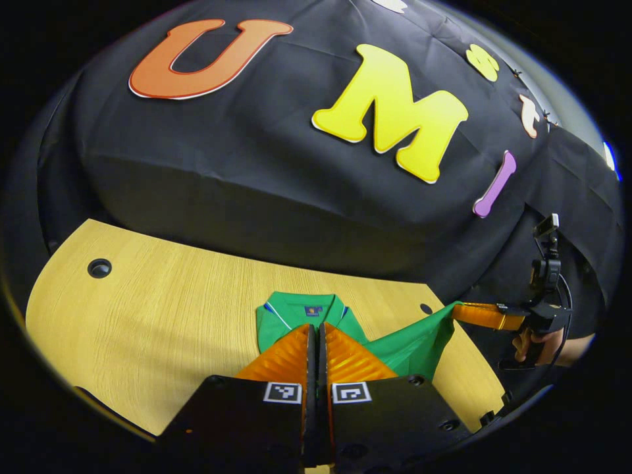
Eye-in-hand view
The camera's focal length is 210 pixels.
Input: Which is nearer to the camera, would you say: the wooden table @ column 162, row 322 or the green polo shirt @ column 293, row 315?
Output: wooden table
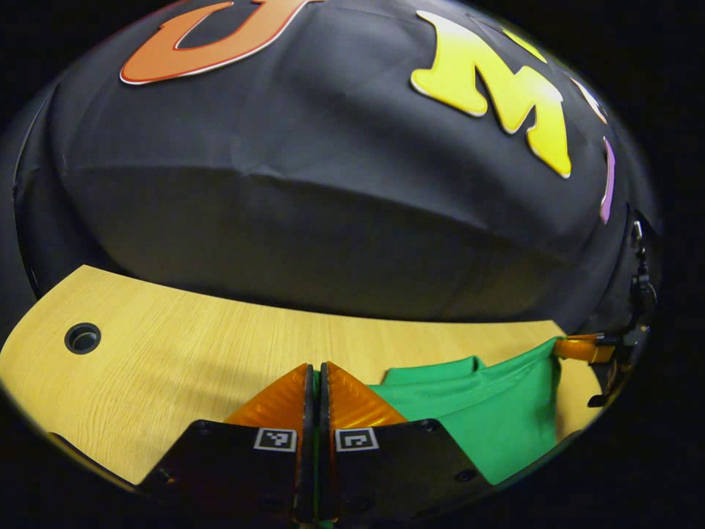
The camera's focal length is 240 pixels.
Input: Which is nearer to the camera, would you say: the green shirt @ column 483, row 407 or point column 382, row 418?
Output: point column 382, row 418
